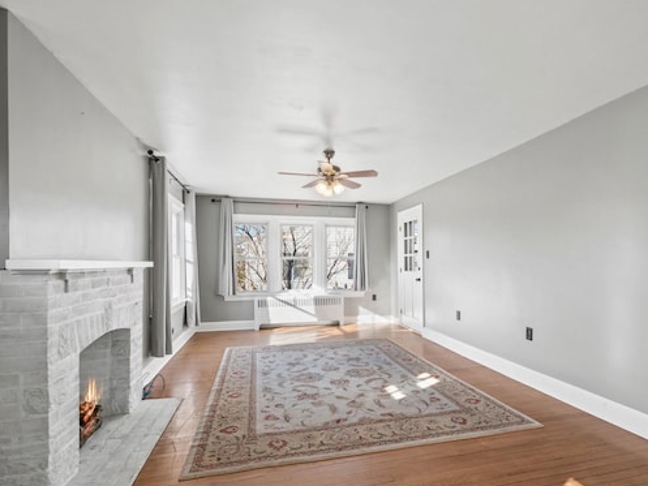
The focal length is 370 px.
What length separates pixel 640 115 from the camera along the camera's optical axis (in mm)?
2447

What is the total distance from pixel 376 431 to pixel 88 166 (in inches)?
112

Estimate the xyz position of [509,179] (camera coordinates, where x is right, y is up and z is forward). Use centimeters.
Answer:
(202, 70, 387)

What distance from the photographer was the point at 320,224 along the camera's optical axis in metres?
7.18

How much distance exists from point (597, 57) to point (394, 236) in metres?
5.25

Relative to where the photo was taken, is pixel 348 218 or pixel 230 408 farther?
pixel 348 218

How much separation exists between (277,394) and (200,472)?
50.2 inches

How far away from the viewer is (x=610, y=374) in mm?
2661

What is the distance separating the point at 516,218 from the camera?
3742 mm

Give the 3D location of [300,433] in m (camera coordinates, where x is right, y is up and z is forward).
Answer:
(-0.16, -1.39, 2.76)

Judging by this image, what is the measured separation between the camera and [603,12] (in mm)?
1699

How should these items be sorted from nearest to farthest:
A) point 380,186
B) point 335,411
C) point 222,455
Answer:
point 222,455 → point 335,411 → point 380,186

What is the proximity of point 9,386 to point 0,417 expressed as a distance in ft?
0.51

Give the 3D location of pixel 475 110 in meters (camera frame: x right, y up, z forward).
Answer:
(1.22, 1.06, 2.87)

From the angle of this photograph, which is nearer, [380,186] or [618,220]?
[618,220]

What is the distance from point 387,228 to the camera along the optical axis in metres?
7.48

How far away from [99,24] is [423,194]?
4.84 metres

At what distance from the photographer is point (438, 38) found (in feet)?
6.42

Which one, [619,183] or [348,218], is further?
[348,218]

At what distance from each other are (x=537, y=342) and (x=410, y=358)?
5.17 ft

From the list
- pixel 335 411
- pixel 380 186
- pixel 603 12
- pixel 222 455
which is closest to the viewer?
pixel 603 12

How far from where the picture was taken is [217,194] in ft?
22.1

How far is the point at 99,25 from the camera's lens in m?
2.01
